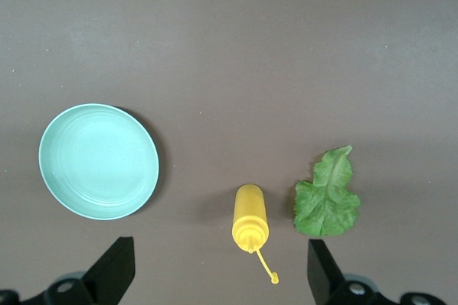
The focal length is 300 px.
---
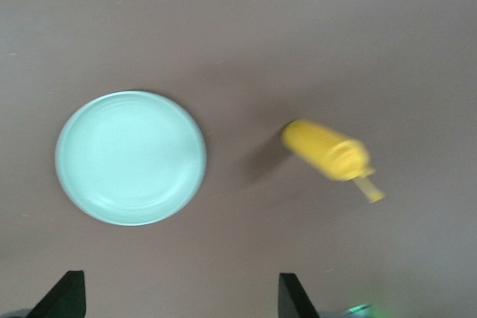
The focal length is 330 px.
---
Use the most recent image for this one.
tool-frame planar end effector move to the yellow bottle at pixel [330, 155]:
right 15.9 centimeters; up 3.8 centimeters
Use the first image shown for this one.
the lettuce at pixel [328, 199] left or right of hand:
right
